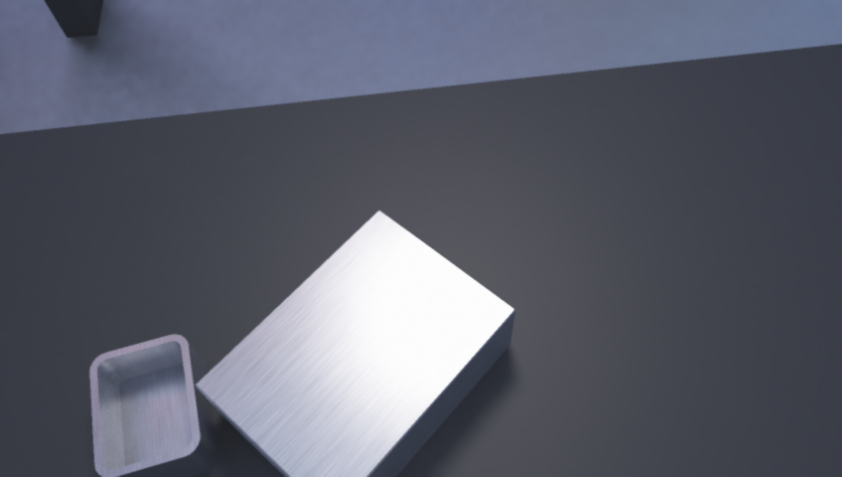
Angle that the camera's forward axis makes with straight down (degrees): 31
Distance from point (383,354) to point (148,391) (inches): 5.8
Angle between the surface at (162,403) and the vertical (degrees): 90
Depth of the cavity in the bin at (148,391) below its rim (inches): 1.2
